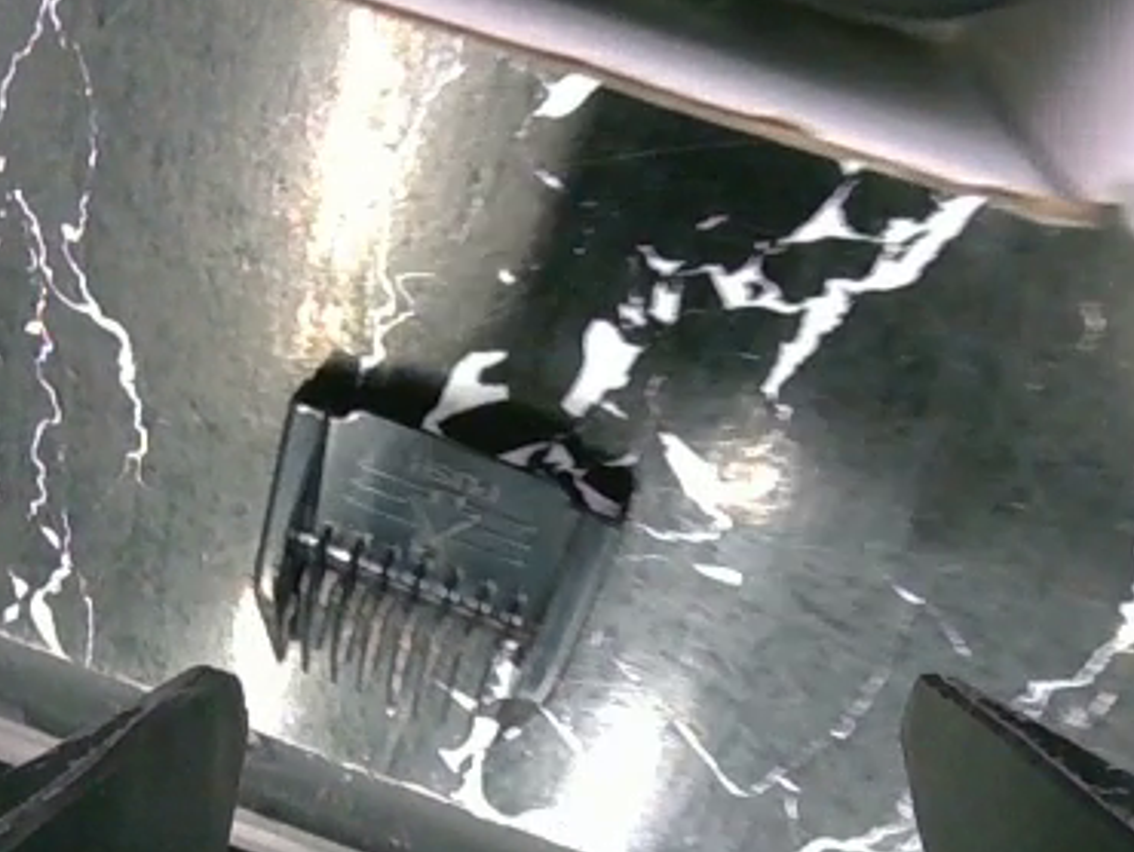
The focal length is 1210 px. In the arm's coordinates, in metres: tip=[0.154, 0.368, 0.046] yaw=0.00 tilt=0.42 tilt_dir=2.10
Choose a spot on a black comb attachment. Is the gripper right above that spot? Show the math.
Black comb attachment: pixel (439, 540)
Spot straight below the gripper: (617, 568)
Gap right in the picture ≈ -0.025 m
Gap up in the picture ≈ 0.004 m
Picture right, in the arm's axes = (cos(yaw), sin(yaw)) = (cos(0.00), sin(0.00)) = (1.000, 0.000)
Picture up, in the arm's axes = (-sin(yaw), cos(yaw)) = (0.000, 1.000)
Move = gap right × picture right + gap up × picture up = -0.025 × (1.000, 0.000) + 0.004 × (0.000, 1.000) = (-0.025, 0.004) m
Goal = tip + move = (0.154, 0.368) + (-0.025, 0.004) = (0.129, 0.372) m
Distance to move = √((-0.025)² + 0.004²) = 0.025 m
Lined up (within 0.02 m)? 0.025 ≥ 0.02, so no
